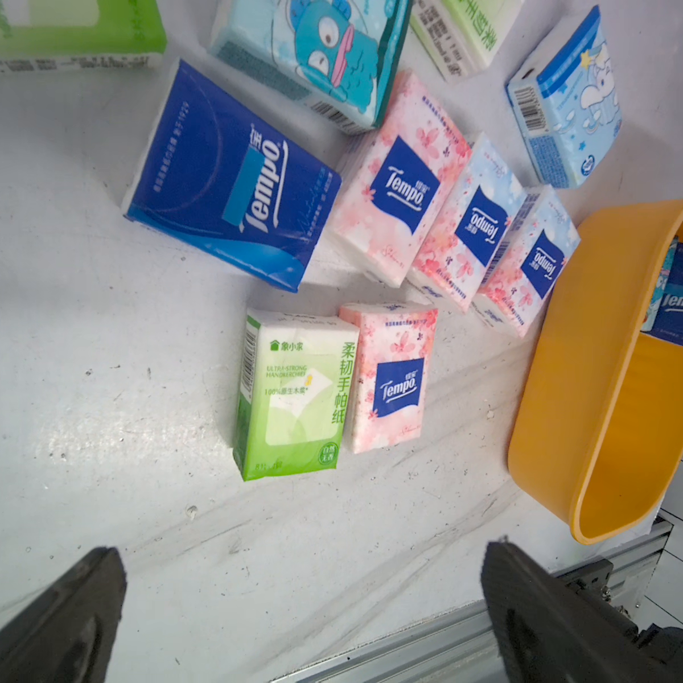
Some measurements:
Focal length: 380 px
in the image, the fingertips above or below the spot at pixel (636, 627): above
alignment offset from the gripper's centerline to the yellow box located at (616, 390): right by 203 mm, then down by 43 mm
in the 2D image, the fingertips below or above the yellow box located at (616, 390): below
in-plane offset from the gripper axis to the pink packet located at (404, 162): right by 52 mm, then up by 78 mm
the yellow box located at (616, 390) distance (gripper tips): 247 mm
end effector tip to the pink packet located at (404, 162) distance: 152 mm
